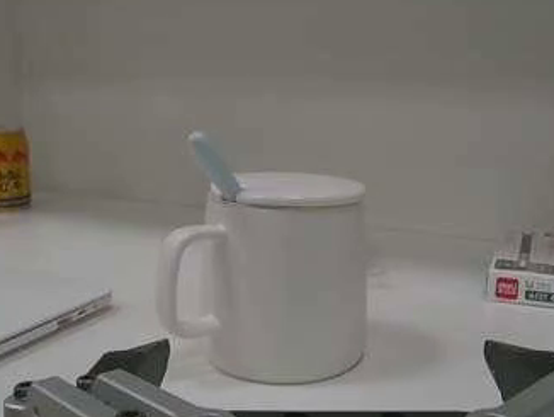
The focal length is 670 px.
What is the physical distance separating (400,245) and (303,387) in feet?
0.988

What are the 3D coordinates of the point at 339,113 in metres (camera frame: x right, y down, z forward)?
(0.064, -0.098, 0.678)

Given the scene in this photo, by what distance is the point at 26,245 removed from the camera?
596mm

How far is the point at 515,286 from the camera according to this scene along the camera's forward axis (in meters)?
0.453

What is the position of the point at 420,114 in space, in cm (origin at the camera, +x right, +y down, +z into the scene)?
(14.0, -9.1, 64.2)

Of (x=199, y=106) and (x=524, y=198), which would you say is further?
(x=199, y=106)

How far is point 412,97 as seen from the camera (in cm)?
64.2

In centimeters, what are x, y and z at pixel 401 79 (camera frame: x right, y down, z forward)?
(12.2, -12.6, 64.3)

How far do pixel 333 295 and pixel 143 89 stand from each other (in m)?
0.518

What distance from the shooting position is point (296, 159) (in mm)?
707

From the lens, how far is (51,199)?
805mm

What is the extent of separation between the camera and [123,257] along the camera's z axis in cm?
56.1

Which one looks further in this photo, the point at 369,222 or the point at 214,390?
the point at 369,222

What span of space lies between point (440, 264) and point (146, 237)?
275 mm

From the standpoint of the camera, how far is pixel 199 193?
771 millimetres

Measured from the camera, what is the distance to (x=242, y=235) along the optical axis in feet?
1.069

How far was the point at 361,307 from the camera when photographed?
355mm

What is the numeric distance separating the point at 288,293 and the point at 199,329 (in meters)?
0.048

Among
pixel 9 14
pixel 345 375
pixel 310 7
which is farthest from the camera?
pixel 9 14

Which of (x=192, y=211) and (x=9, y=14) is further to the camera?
(x=9, y=14)

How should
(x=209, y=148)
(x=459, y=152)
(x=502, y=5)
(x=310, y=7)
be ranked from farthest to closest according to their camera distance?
(x=310, y=7)
(x=459, y=152)
(x=502, y=5)
(x=209, y=148)

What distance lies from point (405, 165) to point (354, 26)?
0.147 metres

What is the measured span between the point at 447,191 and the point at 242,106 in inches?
9.46
